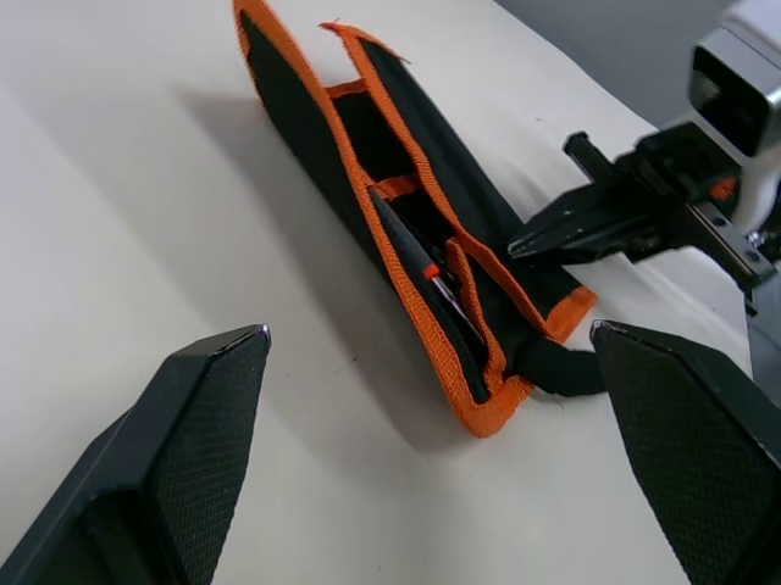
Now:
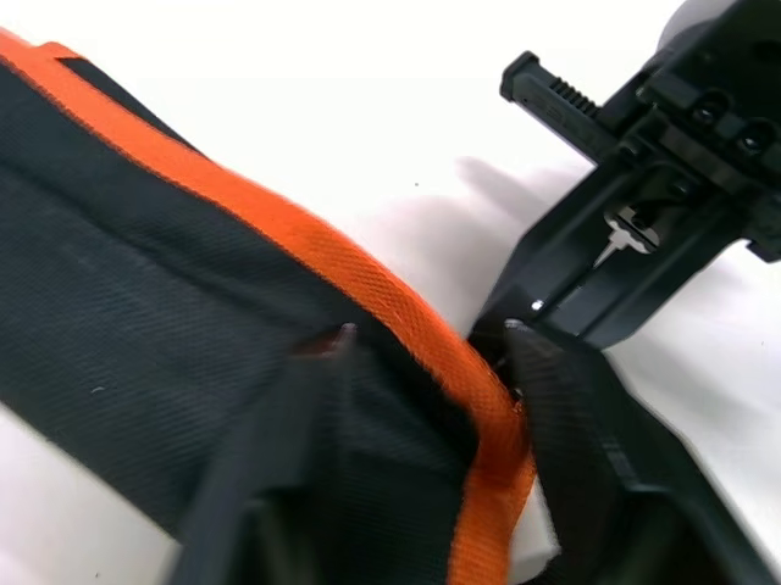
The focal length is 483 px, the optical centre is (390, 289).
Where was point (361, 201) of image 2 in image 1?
hidden
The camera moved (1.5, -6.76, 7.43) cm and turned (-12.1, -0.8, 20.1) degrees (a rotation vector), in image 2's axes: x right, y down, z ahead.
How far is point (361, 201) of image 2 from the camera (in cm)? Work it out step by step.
Match in image 1: hidden, so can't triangulate
Depth: about 15.1 cm
